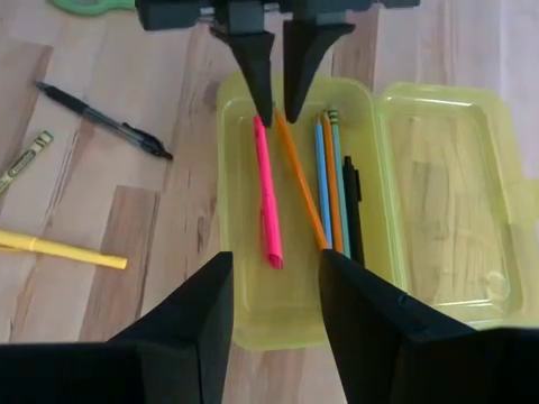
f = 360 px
<question>Which edge of the image, left or right, is the gripper closer to than the green crayon seen at [43, 140] is?</question>
<answer>right</answer>
<question>If this image were mirrored top-to-bottom, would the blue pencil seen at [325, 208] then be to the left or right of the green crayon seen at [43, 140]?</question>
<answer>right</answer>
